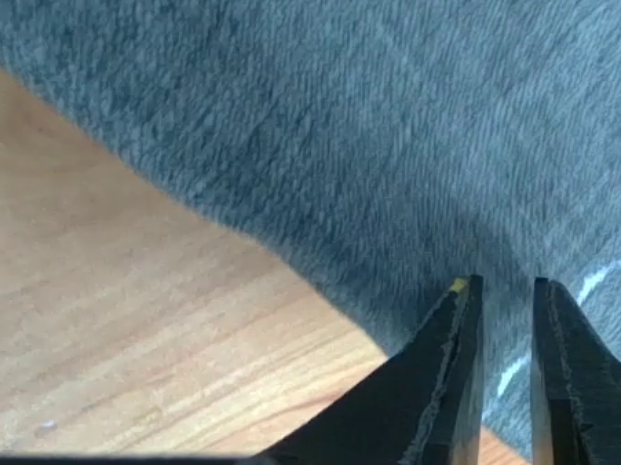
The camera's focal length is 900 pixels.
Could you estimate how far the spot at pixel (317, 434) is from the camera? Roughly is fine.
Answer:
9 cm
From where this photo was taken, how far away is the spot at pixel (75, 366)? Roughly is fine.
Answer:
15 cm
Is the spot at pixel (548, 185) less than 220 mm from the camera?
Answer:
yes
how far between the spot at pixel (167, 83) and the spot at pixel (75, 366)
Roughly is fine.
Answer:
5 cm
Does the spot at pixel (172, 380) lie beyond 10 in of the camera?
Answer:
no
